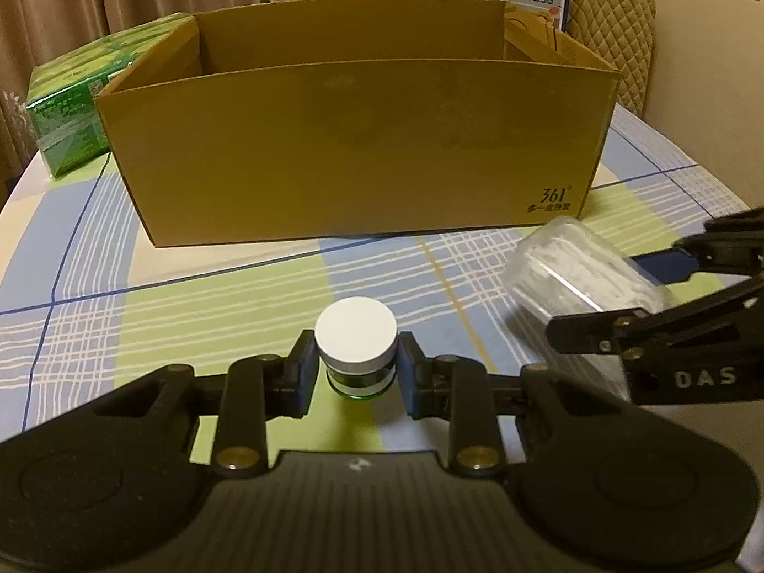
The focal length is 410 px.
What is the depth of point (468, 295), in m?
0.25
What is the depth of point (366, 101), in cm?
22.0
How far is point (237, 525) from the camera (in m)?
0.04
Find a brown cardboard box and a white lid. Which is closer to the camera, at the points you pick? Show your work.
Brown cardboard box: pixel (347, 113), depth: about 22.5 cm
White lid: pixel (356, 333), depth: about 14.4 cm
Depths: 14.4 < 22.5
Closer: white lid
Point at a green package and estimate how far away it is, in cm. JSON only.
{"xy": [68, 128], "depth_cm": 35.3}
